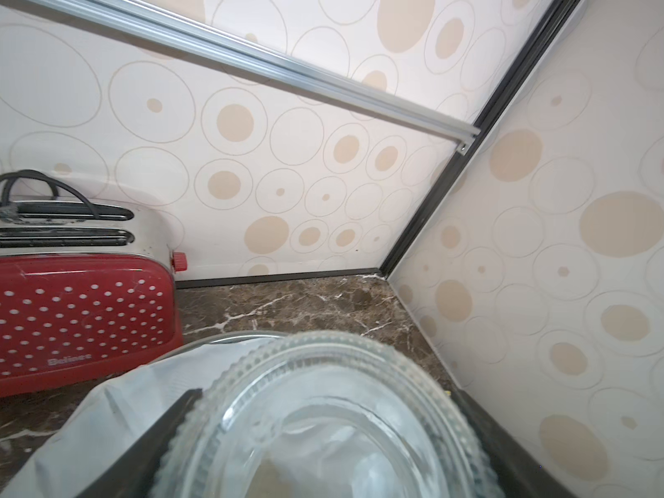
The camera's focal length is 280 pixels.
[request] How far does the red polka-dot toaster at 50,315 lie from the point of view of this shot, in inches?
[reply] Roughly 12.6 in.
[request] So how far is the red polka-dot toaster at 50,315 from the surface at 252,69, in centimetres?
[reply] Roughly 38.2 cm.
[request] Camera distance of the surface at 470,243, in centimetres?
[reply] Roughly 71.2 cm.
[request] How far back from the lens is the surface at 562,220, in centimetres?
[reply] Roughly 56.0 cm.
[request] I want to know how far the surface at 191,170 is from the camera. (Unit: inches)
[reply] Roughly 18.4 in.
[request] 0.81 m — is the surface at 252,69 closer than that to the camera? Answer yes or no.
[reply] Yes.
